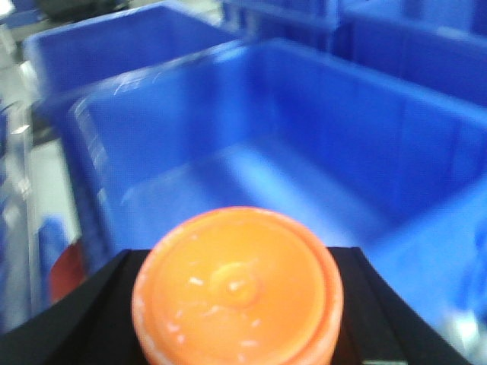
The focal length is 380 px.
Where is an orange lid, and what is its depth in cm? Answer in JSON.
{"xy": [239, 287], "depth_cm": 8.4}
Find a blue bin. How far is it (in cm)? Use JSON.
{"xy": [428, 43], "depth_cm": 52.3}
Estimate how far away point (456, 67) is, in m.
0.498
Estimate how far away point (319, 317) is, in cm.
7.6
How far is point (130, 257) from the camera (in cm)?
10.7
